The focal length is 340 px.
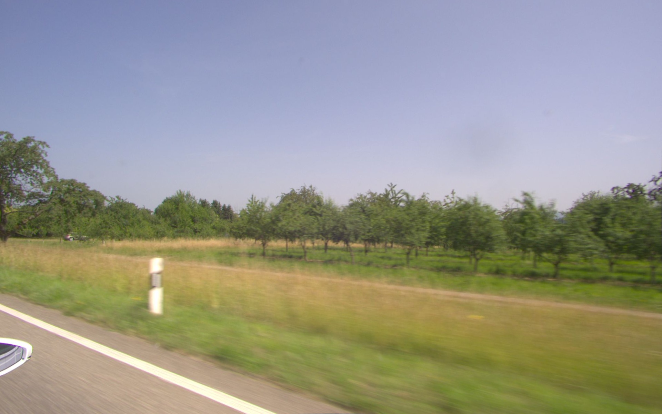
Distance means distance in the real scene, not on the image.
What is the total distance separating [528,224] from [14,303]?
24883 mm

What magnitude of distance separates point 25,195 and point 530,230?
116 ft

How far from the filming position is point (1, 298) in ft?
20.4

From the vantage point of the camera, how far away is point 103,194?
2612cm

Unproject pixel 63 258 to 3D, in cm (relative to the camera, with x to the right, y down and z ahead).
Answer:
(-836, 137, 1056)

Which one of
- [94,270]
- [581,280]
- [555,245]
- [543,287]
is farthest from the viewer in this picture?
[581,280]

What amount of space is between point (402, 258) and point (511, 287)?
491 inches

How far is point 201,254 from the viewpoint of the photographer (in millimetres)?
28348

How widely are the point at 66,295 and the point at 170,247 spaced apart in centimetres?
2795

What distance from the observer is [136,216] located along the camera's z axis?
231 ft

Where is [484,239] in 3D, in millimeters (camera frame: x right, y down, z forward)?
(9293, 1503, 20537)

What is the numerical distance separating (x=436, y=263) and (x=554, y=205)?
26.5 feet

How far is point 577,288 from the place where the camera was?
1610 centimetres

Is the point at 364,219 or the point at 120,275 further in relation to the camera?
the point at 364,219

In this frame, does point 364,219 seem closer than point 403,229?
No

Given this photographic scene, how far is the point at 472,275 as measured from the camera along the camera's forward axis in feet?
64.1

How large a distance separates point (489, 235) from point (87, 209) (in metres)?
27.7

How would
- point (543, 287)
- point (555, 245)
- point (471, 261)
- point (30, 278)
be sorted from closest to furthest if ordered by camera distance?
point (30, 278), point (543, 287), point (555, 245), point (471, 261)

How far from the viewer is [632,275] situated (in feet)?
64.0

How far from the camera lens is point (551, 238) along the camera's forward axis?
18703mm

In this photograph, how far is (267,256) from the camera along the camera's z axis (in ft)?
94.7

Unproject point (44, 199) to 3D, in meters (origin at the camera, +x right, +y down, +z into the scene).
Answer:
(-21.62, -0.96, 25.52)

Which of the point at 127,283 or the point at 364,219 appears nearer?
the point at 127,283
